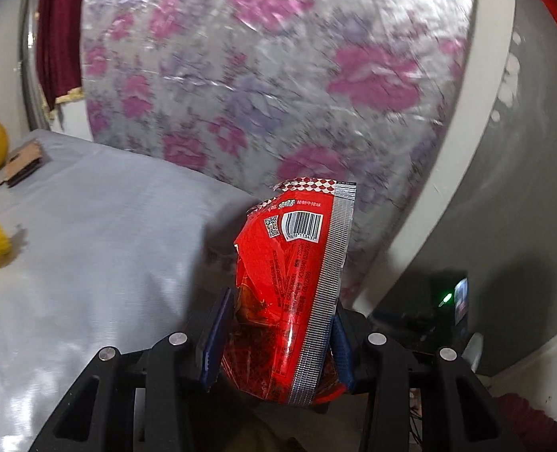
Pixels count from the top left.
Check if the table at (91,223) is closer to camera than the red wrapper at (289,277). No.
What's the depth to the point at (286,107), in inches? Estimated at 11.9 in.
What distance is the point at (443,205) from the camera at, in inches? Roughly 13.9 in.
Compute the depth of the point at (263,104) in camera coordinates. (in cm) About 31.8 cm from the camera.
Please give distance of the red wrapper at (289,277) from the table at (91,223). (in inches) About 7.8 in.
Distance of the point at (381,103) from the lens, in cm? Maybe 24.4 cm.
